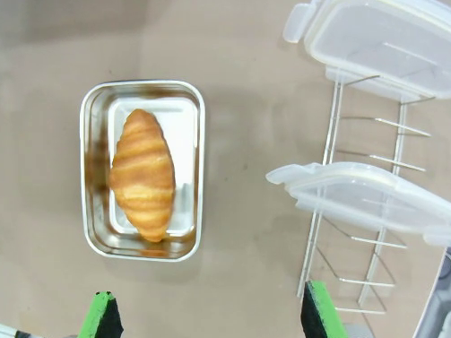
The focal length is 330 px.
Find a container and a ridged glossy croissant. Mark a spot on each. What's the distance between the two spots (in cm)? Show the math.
Container: at (175, 101), depth ~ 35.1 cm
Ridged glossy croissant: at (142, 176), depth ~ 32.8 cm
Difference across the image ~ 9.3 cm
Depth difference = 35.1 - 32.8 = 2.3 cm
Straight-line distance = sqrt(difference across the image**2 + depth difference**2) = sqrt(9.3**2 + 2.3**2) = 9.6 cm
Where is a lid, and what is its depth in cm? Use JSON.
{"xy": [318, 184], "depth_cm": 24.0}
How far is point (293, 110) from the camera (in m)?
0.344
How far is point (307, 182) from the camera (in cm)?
24.8
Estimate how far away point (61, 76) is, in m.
0.349
